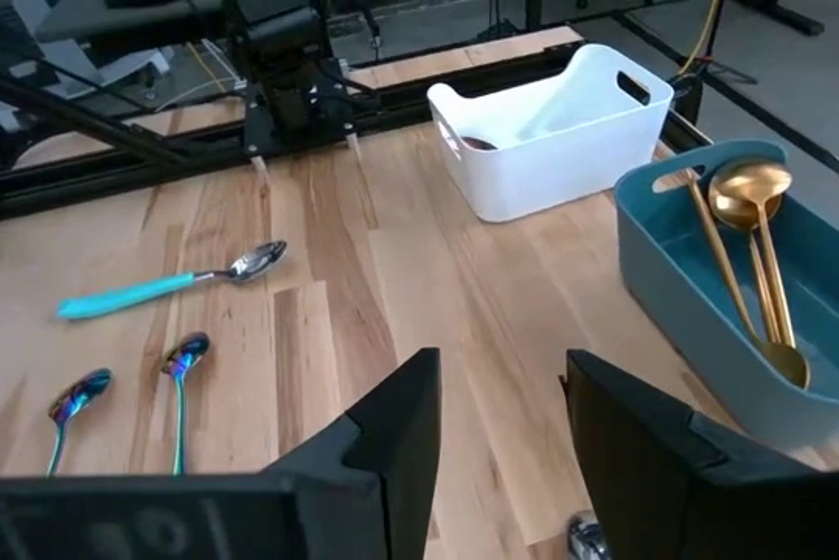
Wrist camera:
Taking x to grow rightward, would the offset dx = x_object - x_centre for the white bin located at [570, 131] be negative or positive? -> Positive.
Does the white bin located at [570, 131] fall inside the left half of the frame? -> No.
